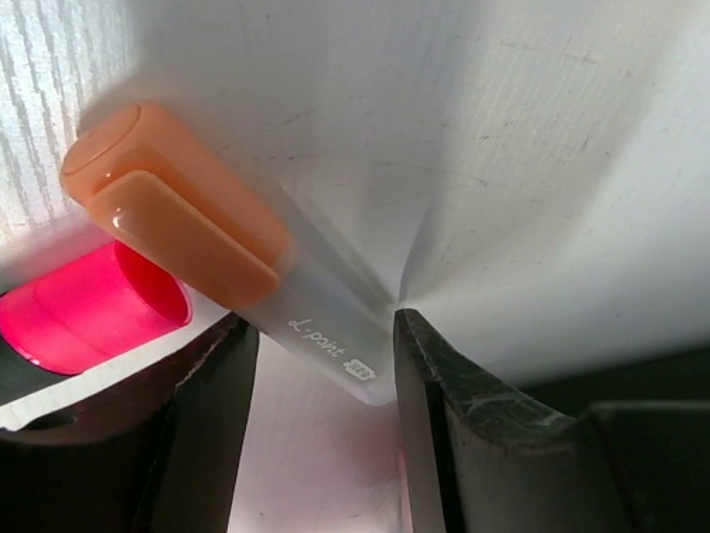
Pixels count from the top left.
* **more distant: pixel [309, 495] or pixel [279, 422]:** pixel [309, 495]
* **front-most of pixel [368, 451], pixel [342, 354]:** pixel [342, 354]
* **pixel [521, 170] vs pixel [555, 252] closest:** pixel [521, 170]
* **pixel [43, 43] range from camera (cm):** 9
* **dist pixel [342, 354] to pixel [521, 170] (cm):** 6
